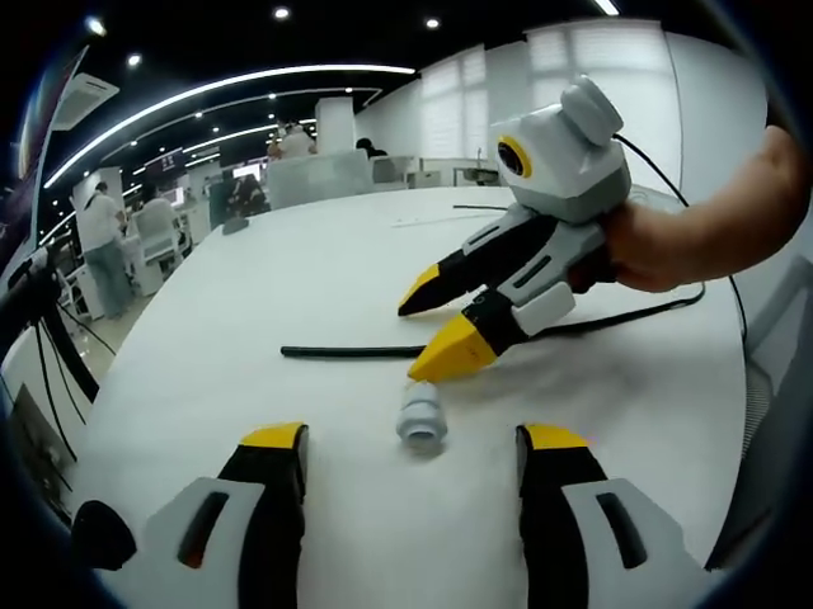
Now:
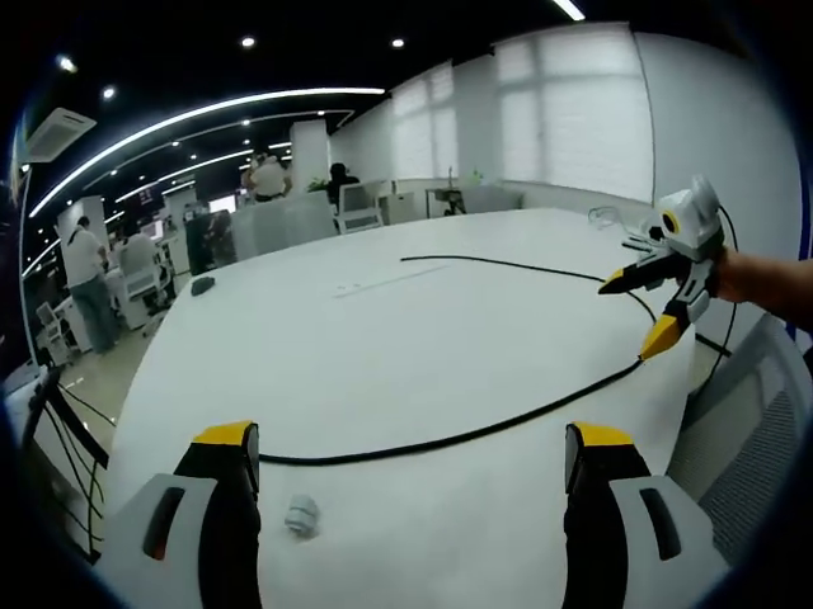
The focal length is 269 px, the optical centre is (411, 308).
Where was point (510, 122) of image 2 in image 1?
[541, 107]
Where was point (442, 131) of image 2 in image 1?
[473, 112]
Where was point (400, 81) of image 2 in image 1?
[431, 62]
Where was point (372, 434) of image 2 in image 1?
hidden
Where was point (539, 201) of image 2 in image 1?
hidden
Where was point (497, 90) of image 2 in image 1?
[529, 76]
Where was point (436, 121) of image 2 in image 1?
[467, 102]
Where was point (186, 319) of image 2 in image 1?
[213, 254]
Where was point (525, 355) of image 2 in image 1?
hidden
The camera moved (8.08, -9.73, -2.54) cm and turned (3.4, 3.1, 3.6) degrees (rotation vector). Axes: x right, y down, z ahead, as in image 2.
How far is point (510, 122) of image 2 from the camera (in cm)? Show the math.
In image 1: (541, 107)
Lens distortion: too large to triangulate
Depth by eye ≈ 219.7 cm
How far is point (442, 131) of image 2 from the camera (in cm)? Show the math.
In image 1: (473, 112)
Lens distortion: too large to triangulate
Depth by eye ≈ 302.4 cm
